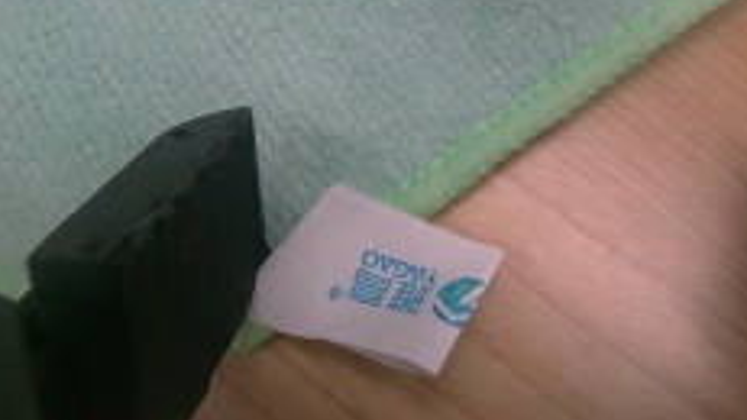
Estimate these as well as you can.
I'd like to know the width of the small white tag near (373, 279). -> 2.8 cm
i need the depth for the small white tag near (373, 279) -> 10.0 cm
